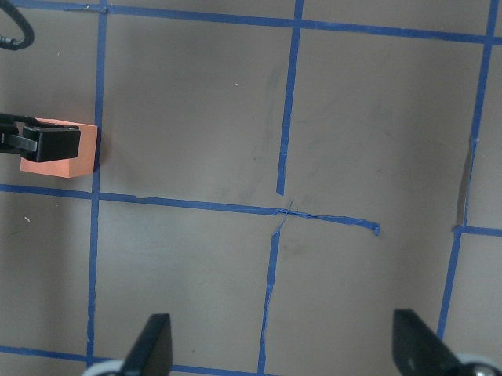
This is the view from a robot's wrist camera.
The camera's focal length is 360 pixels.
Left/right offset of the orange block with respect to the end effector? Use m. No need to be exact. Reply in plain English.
Something like 0.22 m to the left.
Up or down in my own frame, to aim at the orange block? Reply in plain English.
Go up to aim at the orange block.
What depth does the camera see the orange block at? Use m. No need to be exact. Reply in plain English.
Approximately 0.45 m.
